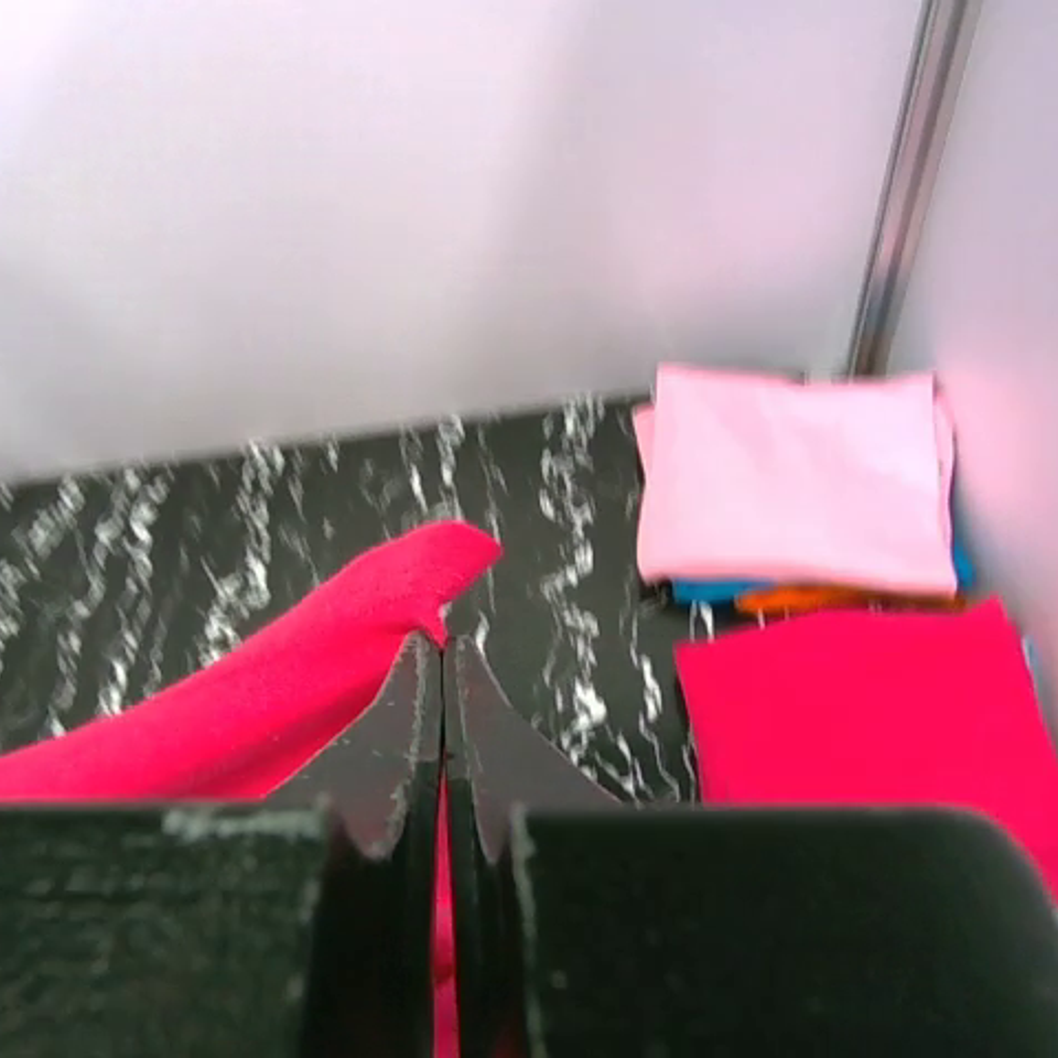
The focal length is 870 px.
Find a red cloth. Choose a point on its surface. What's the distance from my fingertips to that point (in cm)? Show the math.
Where the fingertips would meet: pixel (441, 651), depth: about 14.9 cm
Red cloth: pixel (843, 706), depth: about 61.8 cm
Forward = object depth - fingertip depth = 61.8 - 14.9 = 46.9 cm
Right of the fingertips: about 28.3 cm
Down from the fingertips: about 10.1 cm
Total distance = sqrt(forward^2 + right^2 + down^2) = sqrt(46.9^2 + 28.3^2 + 10.1^2) = 55.7 cm
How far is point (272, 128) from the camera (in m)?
0.69
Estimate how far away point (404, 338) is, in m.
0.86
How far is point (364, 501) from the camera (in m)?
0.91
